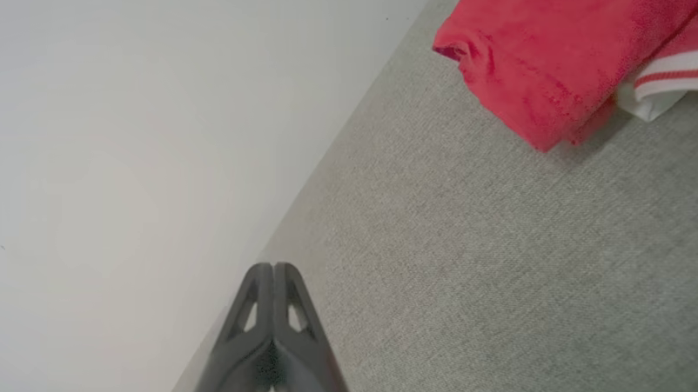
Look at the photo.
> Between the spot at (580,322) and the spot at (452,141), how far is it (millimeters)?
approx 123mm
> what is distance of the garment at (591,3) to the camera
(Unit: millimeters)
About 165mm from the camera.
> Estimate depth: the spot at (606,91). (Unit: millimeters)
Depth: 158mm.
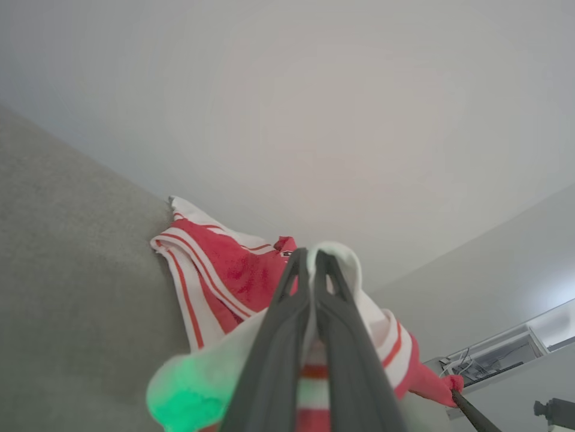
> Between the spot at (249,95) and the spot at (420,25), how far is it (millimeters)?
approx 236mm
> what is distance of the spot at (124,90) to the camera
(Unit: millimeters)
About 379mm from the camera.
> Estimate depth: the spot at (78,322). (Unit: millimeters)
Depth: 172mm.
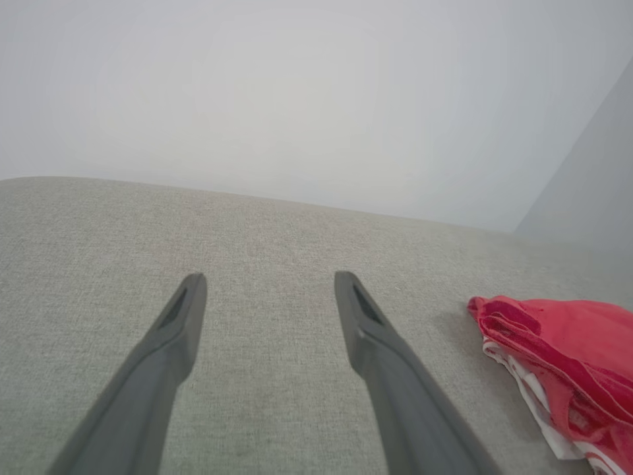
> Between the garment at (593,357) and the spot at (124,340), how far is it (millimeters)?
approx 314mm
> what is distance of the spot at (120,71) to the camera
(Unit: millimeters)
About 456mm from the camera.
> Estimate depth: the spot at (368,418). (Unit: millimeters)
Depth: 205mm.
